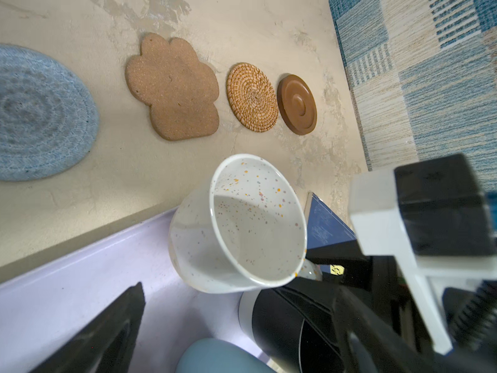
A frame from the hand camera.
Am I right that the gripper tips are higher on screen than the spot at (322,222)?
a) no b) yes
a
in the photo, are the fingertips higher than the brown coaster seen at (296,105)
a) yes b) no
b
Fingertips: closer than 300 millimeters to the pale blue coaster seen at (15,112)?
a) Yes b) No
a
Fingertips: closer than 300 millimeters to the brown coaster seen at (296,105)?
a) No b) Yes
a
